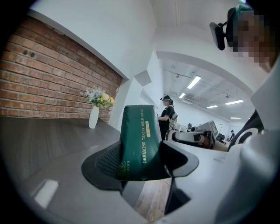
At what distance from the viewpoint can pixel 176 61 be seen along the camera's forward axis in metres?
0.93

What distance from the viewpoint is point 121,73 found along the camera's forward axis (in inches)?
29.22

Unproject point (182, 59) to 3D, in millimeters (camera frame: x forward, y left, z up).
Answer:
(830, -697, 877)

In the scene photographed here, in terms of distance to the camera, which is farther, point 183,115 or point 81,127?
point 183,115

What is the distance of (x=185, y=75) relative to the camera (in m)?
2.18

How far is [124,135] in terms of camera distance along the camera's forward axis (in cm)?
10.6

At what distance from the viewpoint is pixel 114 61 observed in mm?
561

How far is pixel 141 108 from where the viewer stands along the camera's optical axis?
129 mm

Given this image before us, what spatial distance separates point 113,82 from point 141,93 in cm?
93.9

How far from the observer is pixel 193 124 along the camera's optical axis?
156.12 inches

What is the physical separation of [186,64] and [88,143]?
2889mm

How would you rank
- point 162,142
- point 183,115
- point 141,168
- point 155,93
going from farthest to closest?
point 183,115 → point 155,93 → point 162,142 → point 141,168

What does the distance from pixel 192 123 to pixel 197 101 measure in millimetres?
1588

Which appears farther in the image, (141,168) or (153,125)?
(153,125)

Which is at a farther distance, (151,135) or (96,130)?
(96,130)

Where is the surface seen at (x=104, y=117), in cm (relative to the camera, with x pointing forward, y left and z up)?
(85.4, 51.8, -9.5)

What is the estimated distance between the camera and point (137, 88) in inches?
42.00

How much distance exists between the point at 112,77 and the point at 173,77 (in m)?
2.94

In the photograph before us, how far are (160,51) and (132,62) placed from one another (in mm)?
553

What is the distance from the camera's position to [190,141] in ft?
0.46

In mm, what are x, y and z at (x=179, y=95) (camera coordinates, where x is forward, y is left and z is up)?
(4177, -2685, 1126)

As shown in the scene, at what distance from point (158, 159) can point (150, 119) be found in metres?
0.07

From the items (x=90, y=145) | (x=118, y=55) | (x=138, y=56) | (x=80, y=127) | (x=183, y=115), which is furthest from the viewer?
(x=183, y=115)
